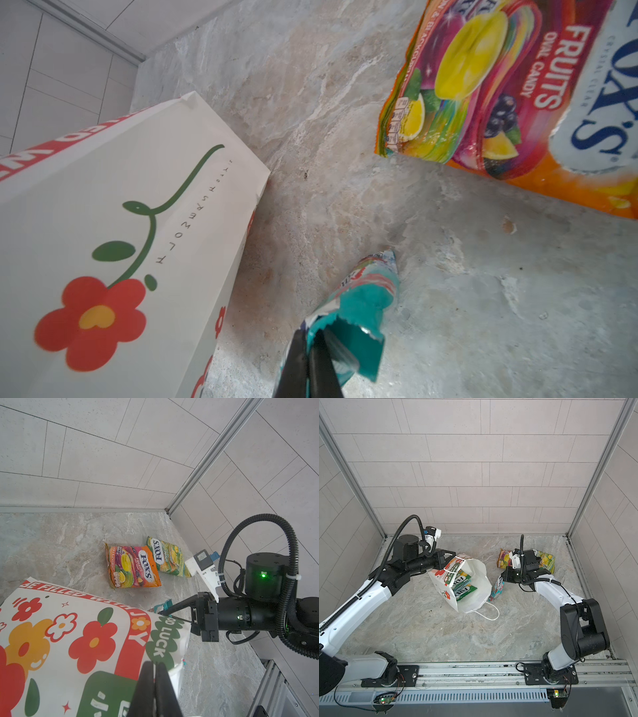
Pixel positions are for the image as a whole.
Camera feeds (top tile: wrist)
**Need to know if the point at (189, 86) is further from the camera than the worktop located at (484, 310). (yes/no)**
Yes.

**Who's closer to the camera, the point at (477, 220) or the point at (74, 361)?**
The point at (74, 361).

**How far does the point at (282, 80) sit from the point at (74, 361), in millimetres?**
303 millimeters.

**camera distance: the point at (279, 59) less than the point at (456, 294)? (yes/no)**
No.

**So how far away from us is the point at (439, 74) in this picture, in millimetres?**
153 millimeters.

